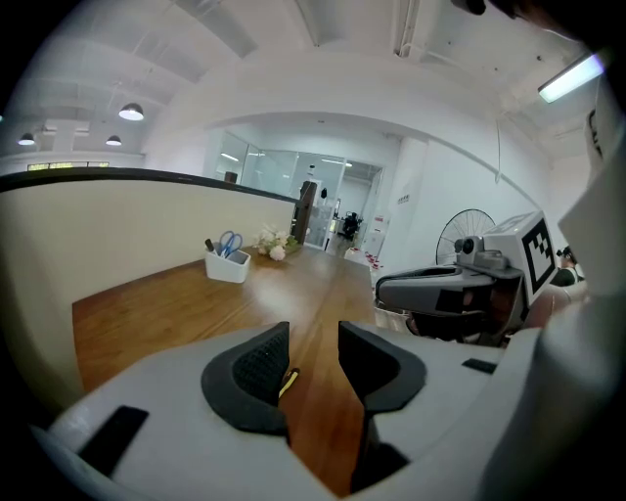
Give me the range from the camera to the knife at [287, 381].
0.2 m
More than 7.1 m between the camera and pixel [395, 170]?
nope
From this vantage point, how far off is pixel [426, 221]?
1.4 m
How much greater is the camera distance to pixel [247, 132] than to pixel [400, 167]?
0.5 m
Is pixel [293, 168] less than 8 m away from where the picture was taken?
yep
